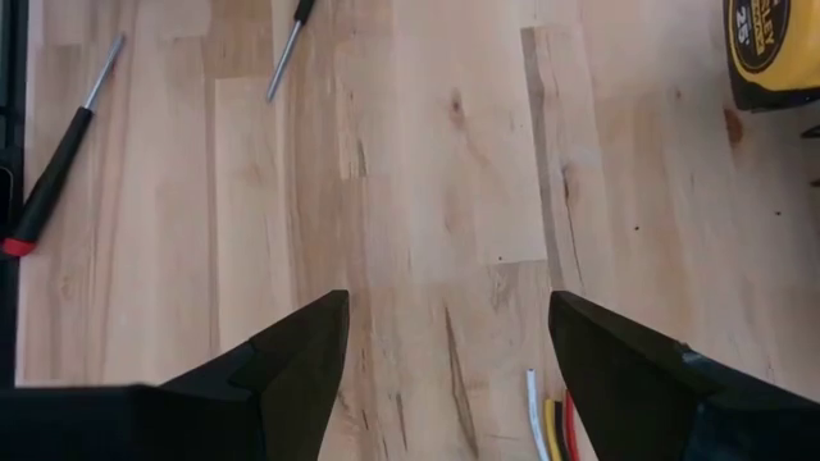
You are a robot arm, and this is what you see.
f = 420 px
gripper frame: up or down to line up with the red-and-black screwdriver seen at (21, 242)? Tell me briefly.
The gripper should go down.
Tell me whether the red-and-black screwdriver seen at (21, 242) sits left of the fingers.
Yes.
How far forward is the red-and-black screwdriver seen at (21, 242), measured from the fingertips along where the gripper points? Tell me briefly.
Roughly 15.6 cm ahead of the tips.
